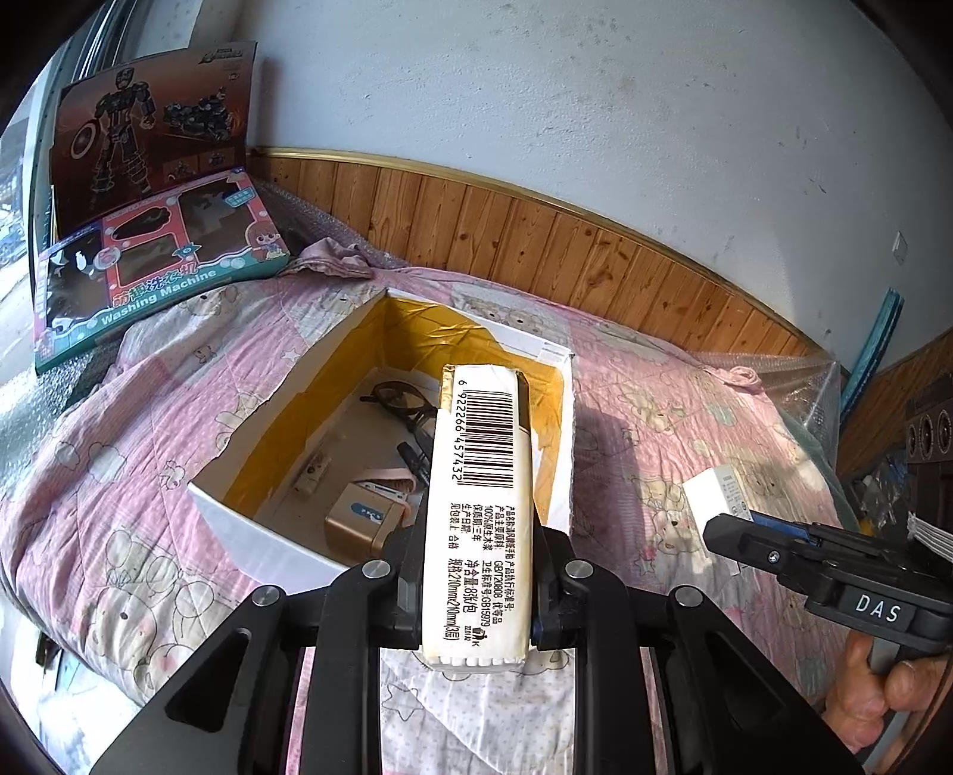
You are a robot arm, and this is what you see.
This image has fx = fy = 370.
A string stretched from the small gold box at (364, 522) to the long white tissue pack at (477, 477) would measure 21 cm.
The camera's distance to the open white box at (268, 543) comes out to 17 cm.
